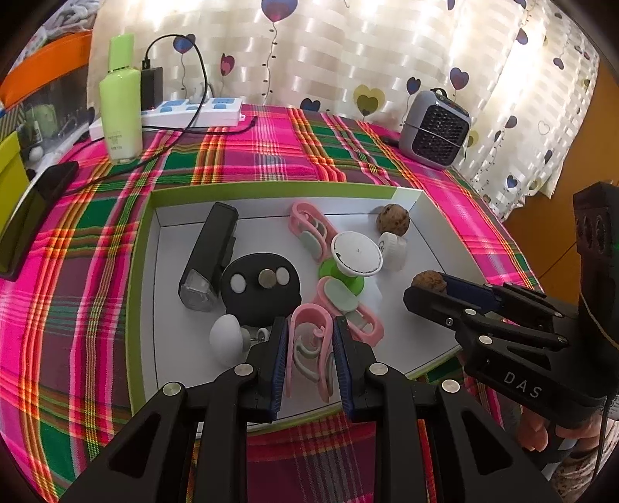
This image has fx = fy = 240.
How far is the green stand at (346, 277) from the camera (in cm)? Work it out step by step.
Physical size ≈ 3.2 cm
Opposite edges: (320, 264), (363, 286)
Size in the image = √((363 − 320)² + (286 − 264)²) = 48 px
Depth = focal length × physical size / size in the image = 240 × 3.2 / 48 = 16.0 cm
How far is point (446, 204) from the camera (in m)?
0.29
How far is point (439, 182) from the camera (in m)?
0.34
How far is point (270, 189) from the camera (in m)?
0.16
